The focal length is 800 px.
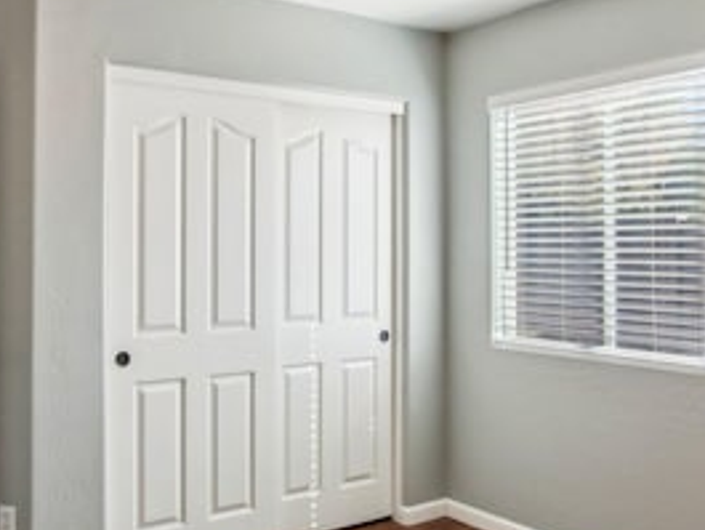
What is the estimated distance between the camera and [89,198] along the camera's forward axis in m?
3.11

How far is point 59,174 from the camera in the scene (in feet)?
10.0

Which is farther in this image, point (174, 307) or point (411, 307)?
point (411, 307)

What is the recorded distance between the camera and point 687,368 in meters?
3.06

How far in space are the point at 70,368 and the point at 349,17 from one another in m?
2.03

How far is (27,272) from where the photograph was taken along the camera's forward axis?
3.01m

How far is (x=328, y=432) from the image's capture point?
388 cm

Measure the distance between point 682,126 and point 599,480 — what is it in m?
1.49

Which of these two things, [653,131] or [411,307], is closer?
[653,131]

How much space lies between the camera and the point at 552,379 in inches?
142

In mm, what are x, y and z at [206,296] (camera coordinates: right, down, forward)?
(-632, 133, 3462)

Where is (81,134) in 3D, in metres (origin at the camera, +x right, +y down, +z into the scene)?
(-1.05, -0.51, 3.08)

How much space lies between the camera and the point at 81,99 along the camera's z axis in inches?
121

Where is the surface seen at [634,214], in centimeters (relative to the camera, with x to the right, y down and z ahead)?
(114, -21, 324)

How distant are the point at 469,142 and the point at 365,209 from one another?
2.04 ft

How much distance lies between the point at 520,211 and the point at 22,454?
7.76 feet

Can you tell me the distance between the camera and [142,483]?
3332mm

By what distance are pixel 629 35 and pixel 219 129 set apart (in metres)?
1.75

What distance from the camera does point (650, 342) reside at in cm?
321

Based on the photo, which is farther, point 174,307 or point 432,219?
point 432,219

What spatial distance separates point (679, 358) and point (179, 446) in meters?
2.06
